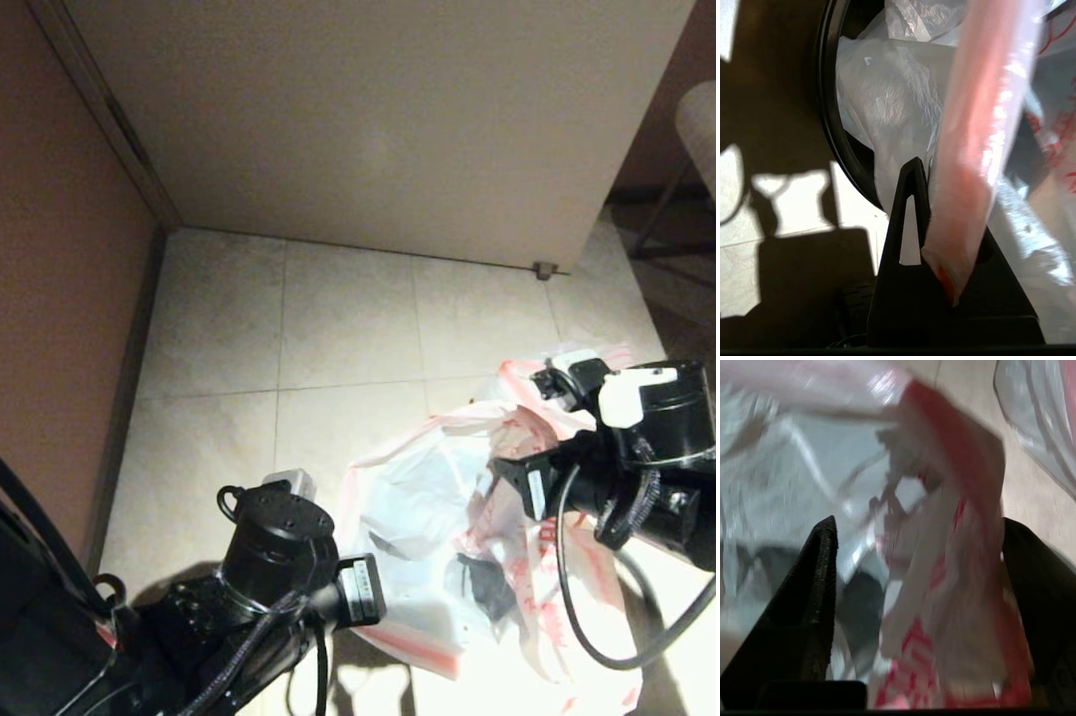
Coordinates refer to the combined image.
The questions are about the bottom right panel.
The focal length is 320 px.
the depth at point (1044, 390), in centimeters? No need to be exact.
That's 38 cm.
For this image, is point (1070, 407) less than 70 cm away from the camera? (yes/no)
Yes.
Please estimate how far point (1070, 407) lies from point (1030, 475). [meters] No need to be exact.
Best guess: 0.15 m.
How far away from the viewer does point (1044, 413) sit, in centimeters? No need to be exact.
42 cm, roughly.
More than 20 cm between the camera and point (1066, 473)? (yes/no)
Yes.
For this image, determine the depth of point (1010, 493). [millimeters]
Somewhere near 506 mm.
